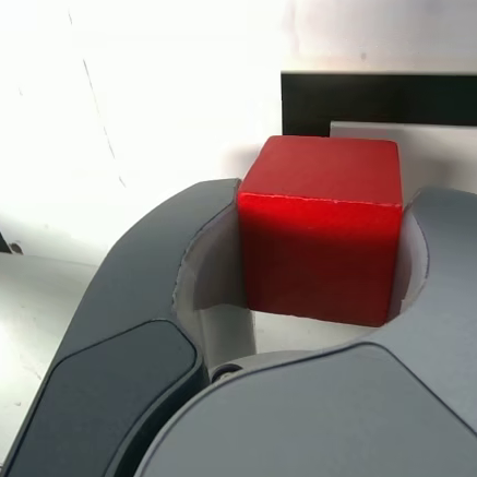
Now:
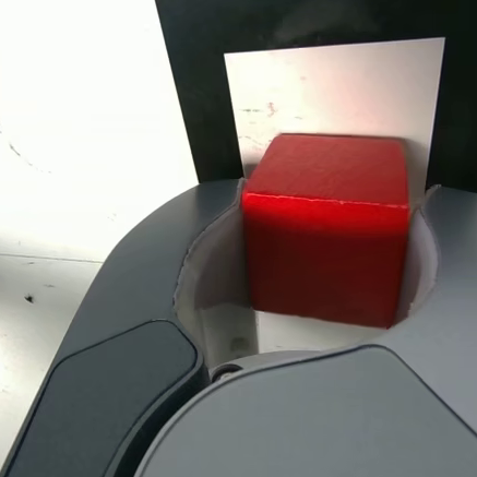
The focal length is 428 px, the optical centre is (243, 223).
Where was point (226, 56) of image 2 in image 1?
[332, 123]
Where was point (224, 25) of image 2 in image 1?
[335, 100]
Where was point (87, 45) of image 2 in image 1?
[213, 102]
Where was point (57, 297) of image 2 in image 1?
hidden
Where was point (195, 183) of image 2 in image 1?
hidden
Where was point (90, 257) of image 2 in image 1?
hidden
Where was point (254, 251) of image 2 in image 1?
moved
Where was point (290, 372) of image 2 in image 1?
on the gripper
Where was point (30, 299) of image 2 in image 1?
hidden
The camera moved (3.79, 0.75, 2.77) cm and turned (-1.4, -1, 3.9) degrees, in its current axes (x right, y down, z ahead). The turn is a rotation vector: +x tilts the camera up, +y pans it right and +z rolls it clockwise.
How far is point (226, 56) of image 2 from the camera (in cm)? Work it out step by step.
Match in image 1: (332, 123)
Lens distortion: small
With the camera's turn undone = (332, 123) rotated by (1.4, 1, -3.9) degrees = (333, 105)
Shift in x = 333 − 226 = 107 px
Pixels from centre = 333 − 243 = 90 px
Depth = (focal length × move right − pixels from centre × move ahead) ÷ shift = (428 × 3.79 − 90 × 2.77) ÷ 107 = (1622.12 − 249.3) ÷ 107 = 1372.82 ÷ 107 = 12.8 cm
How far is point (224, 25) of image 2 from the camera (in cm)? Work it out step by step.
Match in image 1: (335, 100)
Lens distortion: small
With the camera's turn undone = (335, 100) rotated by (1.4, 1, -3.9) degrees = (335, 82)
Shift in x = 335 − 224 = 111 px
Pixels from centre = 335 − 243 = 92 px
Depth = (focal length × move right − pixels from centre × move ahead) ÷ shift = (428 × 3.79 − 92 × 2.77) ÷ 111 = (1622.12 − 254.84) ÷ 111 = 1367.28 ÷ 111 = 12.3 cm
